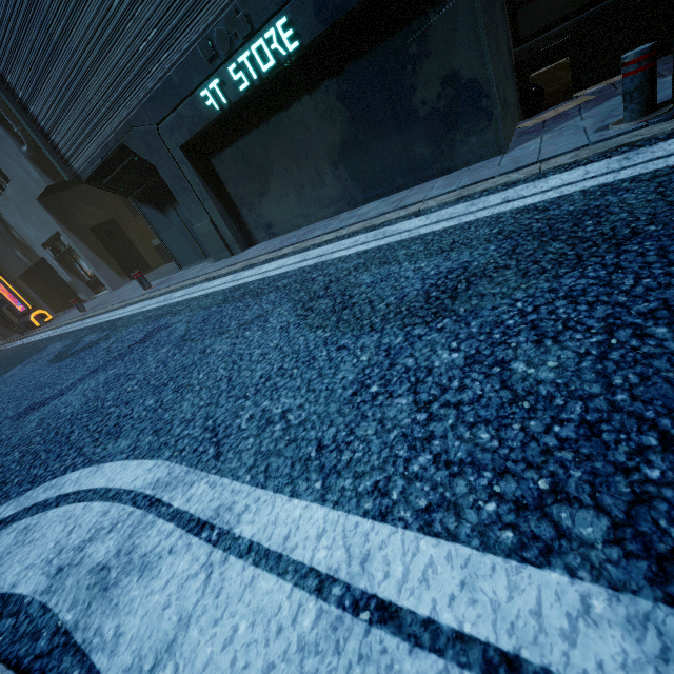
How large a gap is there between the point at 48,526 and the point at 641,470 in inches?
110

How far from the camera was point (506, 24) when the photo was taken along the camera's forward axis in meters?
5.35

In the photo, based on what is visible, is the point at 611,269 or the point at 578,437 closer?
the point at 578,437

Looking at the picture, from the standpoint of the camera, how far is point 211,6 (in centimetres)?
457

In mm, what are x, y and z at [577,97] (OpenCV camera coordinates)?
(3777, -3760, 5289)

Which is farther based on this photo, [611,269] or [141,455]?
[141,455]

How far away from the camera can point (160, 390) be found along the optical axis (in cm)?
293

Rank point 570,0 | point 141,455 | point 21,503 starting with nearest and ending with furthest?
point 141,455 → point 21,503 → point 570,0

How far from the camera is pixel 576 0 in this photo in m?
5.38

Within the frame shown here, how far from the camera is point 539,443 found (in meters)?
1.10

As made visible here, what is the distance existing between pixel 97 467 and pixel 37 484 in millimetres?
614

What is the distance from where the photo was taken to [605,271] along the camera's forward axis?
1.67m

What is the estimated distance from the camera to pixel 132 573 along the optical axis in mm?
1396

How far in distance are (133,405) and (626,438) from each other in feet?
10.6

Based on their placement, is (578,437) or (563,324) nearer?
(578,437)

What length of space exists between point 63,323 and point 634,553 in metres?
15.6

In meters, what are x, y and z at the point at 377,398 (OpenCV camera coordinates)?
(0.20, 0.30, 1.62)

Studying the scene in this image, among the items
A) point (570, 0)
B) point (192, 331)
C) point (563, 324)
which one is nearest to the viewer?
point (563, 324)

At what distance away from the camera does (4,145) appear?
443 inches

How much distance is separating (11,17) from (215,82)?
4.59m

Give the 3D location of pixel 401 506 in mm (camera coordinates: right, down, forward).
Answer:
(218, 568, 1132)

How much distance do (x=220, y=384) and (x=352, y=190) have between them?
427cm

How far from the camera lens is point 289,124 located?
5.34 m
